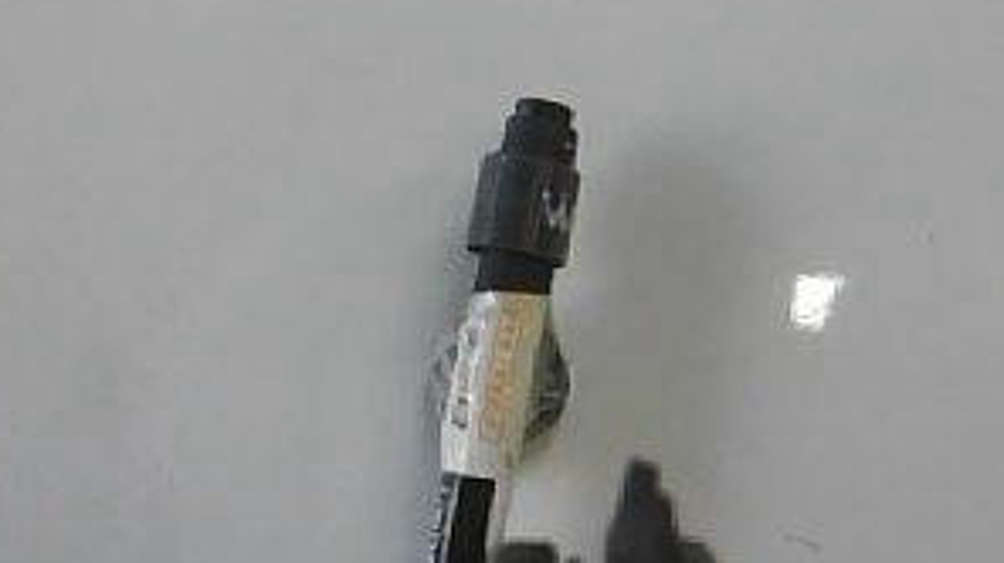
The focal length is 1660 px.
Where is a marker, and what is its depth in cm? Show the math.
Pixel: (527, 184)
Endpoints: (449, 377), (540, 391)
Apparent size = √((540 − 449)² + (391 − 377)²) = 92 px
Real size ≈ 1.9 cm
Depth = focal length × real size ÷ apparent size = 1660 × 1.9 ÷ 92 = 34.3 cm
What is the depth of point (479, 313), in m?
0.343
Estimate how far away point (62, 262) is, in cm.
37.1
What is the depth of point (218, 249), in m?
0.371
